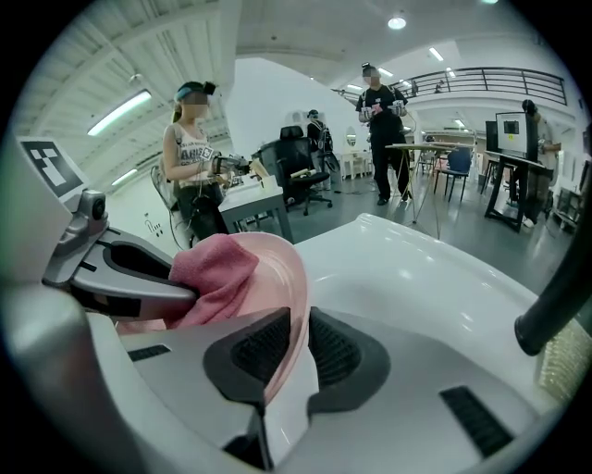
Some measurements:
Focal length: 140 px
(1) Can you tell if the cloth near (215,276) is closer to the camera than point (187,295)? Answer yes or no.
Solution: No.
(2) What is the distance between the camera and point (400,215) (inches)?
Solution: 52.0 inches.
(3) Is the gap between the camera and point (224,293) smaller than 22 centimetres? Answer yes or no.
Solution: Yes.
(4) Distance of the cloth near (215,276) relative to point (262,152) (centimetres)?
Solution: 249.9 centimetres.
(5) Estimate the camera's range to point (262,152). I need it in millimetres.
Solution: 2071 millimetres.
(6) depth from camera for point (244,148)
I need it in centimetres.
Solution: 219.9 centimetres.
